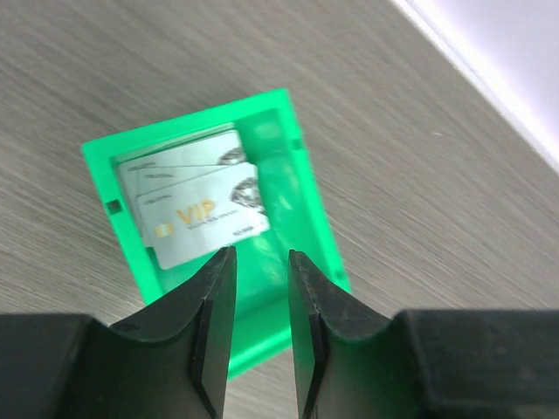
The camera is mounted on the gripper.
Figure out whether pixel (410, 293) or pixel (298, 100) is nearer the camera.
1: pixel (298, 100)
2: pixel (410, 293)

1

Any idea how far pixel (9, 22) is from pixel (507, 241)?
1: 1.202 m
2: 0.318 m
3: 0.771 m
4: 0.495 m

4

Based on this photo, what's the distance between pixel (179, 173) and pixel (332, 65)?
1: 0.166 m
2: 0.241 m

1

